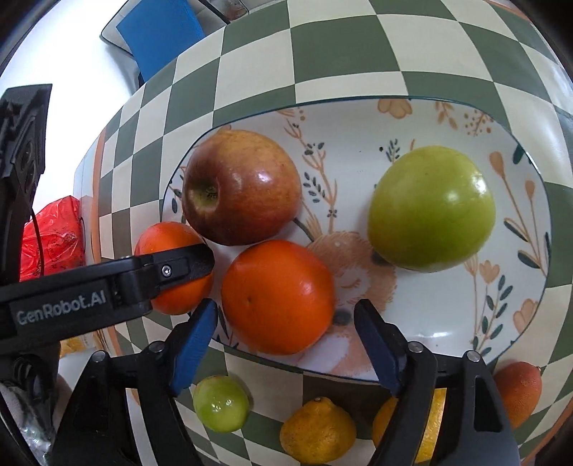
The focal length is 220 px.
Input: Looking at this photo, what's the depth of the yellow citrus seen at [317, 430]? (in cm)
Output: ~10.5 centimetres.
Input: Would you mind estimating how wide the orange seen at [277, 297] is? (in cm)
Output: ~5.6 centimetres.
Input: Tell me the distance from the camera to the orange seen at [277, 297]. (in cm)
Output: ~8.8 centimetres.
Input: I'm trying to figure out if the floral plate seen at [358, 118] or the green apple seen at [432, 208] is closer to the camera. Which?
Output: The green apple.
